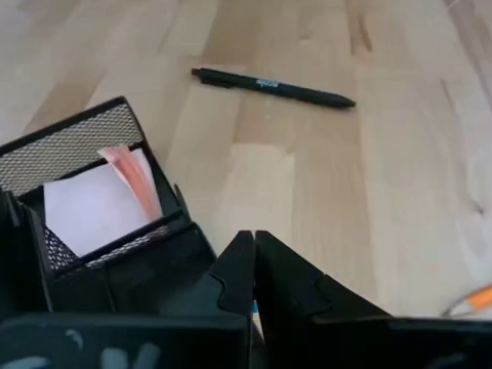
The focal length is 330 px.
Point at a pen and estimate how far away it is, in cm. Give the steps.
Location: (276, 87)
Opposite edges: (192, 73), (356, 104)
Size in pixels = sqrt((356 - 192)^2 + (104 - 73)^2) = 167 px
True size ≈ 14.8 cm
Distance from the camera = focal length * true size / size in pixels = 330 * 14.8 / 167 = 29.2 cm
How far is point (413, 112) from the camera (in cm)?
25.6
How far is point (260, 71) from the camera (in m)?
0.307
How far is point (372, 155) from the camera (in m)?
0.236
